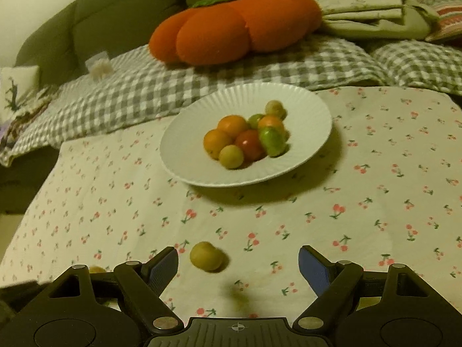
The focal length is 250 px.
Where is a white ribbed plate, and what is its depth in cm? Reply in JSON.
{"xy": [309, 120], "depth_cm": 28.4}
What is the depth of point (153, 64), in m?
0.490
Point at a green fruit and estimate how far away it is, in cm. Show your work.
Position in the image: (272, 140)
Endpoints: (265, 127), (281, 154)
Size in the image = √((281 - 265)² + (154 - 127)²) = 31 px
True size ≈ 3.3 cm
Distance from the camera = focal length × true size / size in the image = 250 × 3.3 / 31 = 26.6 cm
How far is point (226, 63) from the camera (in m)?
0.408
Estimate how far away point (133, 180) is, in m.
0.331
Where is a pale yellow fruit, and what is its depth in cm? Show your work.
Position in the image: (206, 257)
Endpoints: (192, 247), (219, 267)
Size in the image = √((219 - 192)² + (267 - 247)²) = 34 px
True size ≈ 2.9 cm
Distance from the camera = focal length × true size / size in the image = 250 × 2.9 / 34 = 21.3 cm
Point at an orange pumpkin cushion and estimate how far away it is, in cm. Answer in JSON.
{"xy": [268, 21], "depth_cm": 33.1}
